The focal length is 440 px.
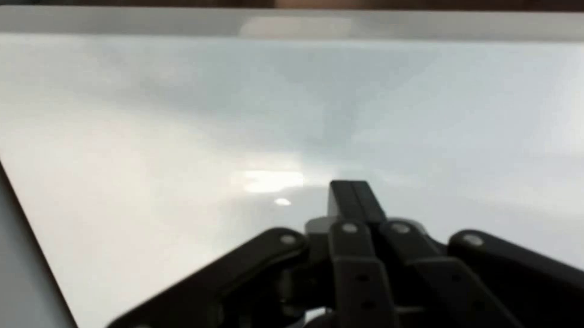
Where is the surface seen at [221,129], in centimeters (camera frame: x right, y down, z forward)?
(-2.9, -1.4, 18.1)

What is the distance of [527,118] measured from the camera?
0.570 feet

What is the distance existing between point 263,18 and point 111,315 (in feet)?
0.659

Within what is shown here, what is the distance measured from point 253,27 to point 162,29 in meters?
0.035

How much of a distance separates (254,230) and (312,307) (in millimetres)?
92

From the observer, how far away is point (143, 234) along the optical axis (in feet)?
0.720

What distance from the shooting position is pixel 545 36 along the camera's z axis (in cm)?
16.2

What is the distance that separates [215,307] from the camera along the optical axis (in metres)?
0.092

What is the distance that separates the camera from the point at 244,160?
0.191 metres

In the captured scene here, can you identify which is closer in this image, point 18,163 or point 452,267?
point 452,267

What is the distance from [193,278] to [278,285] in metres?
0.025

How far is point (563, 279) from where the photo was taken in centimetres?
10.7

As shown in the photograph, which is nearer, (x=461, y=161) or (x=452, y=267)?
(x=452, y=267)

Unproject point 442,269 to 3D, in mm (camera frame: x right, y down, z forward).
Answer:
(34, 24, 103)

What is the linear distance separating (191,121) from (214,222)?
0.187 ft

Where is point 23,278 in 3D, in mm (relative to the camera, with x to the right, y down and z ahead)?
(-158, 68, 251)

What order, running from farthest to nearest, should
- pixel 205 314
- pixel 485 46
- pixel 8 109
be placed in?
pixel 8 109 > pixel 485 46 > pixel 205 314

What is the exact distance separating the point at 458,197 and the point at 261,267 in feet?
0.402

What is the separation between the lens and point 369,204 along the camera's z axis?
5.82 inches

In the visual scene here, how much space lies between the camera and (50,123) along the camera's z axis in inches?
7.20

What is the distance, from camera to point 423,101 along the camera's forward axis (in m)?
0.171

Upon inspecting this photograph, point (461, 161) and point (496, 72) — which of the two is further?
point (461, 161)

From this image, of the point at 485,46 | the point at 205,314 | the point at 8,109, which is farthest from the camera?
the point at 8,109
